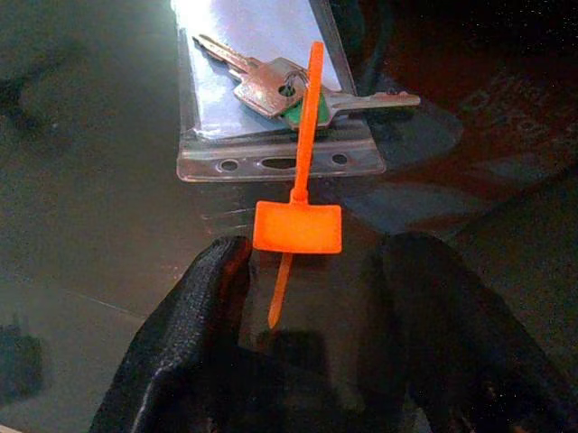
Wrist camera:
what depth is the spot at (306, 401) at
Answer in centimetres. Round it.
I'd say 10 cm.
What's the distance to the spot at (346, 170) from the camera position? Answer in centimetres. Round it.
Approximately 13 cm.
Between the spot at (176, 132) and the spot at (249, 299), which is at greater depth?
I'd go with the spot at (176, 132).
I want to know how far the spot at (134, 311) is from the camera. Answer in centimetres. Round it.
Maybe 11 cm.
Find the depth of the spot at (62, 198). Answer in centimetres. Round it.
I'd say 12 cm.
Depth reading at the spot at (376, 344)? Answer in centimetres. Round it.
Approximately 11 cm.
